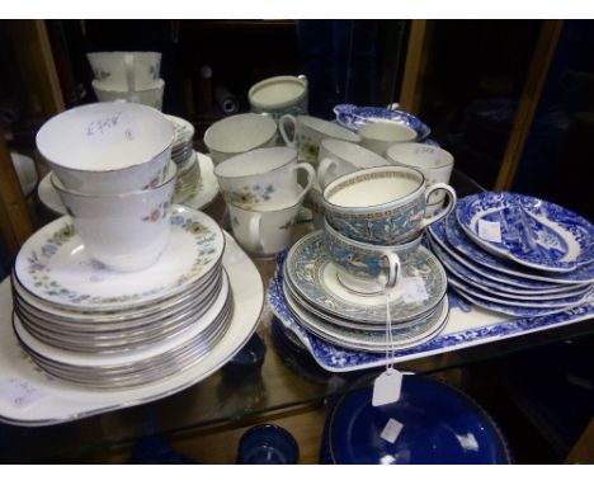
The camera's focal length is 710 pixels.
1. Is the pile of plates at 121,305 or is the turquoise patterned saucer at 361,307 the farther one from the camera?
the turquoise patterned saucer
2. What distance is the set of stacked cups at 114,179 from the camera at in centimeters? A rough figure will do.
~45 centimeters
3. how far apart the white teacup with floral pattern at 108,147 and the turquoise patterned saucer at 361,307
Use centimeters. A rough figure will do.
~22 centimeters
4. What is the depth value of the white china saucer at 108,287 in centimeters? A rough figure will do.
~49 centimeters
5. What's the range from the camera to the point at 109,353 in centimeters? A rough figure will do.
~47 centimeters
